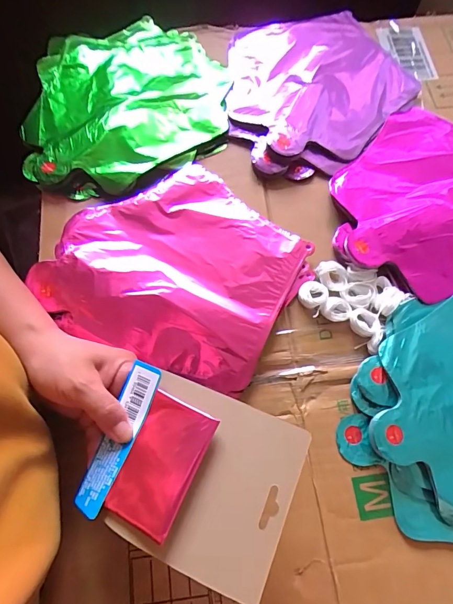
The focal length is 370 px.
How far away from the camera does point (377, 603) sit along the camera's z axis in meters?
0.29

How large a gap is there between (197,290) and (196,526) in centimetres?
19.7

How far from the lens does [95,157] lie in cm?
41.1

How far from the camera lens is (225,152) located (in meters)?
0.43

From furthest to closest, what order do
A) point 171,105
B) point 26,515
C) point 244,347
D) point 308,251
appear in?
point 171,105
point 308,251
point 244,347
point 26,515

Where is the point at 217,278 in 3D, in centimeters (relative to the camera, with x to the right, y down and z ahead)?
(-0.9, -2.3, 36.3)

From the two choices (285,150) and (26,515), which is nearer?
(26,515)

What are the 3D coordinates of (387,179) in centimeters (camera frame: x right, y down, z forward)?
(17.9, -13.5, 40.6)

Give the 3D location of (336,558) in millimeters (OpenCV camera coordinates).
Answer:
(89, 208, 296)

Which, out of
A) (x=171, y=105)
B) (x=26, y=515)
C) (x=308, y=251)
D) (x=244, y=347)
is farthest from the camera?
(x=171, y=105)

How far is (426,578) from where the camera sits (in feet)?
0.96

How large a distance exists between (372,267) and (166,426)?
24.7 cm

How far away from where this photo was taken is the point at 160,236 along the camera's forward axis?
1.265 feet

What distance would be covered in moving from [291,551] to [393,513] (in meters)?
0.09

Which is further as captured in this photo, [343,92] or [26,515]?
[343,92]

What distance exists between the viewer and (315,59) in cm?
47.0

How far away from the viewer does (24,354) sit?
11.65 inches

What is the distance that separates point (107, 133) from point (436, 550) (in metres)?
0.52

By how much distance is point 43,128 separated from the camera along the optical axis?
43.6 centimetres

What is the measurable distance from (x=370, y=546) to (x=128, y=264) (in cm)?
32.7

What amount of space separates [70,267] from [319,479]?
30.6 cm

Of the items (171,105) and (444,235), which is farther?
(171,105)

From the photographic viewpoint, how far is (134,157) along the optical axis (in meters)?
0.41
